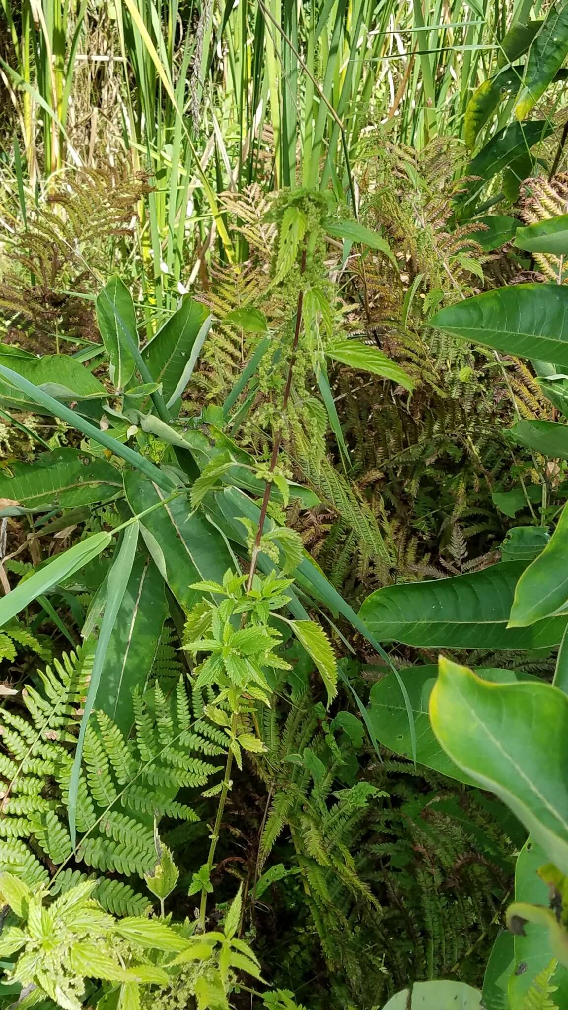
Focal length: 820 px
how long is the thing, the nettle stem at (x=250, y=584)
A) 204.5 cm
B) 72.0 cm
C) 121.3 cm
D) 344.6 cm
B

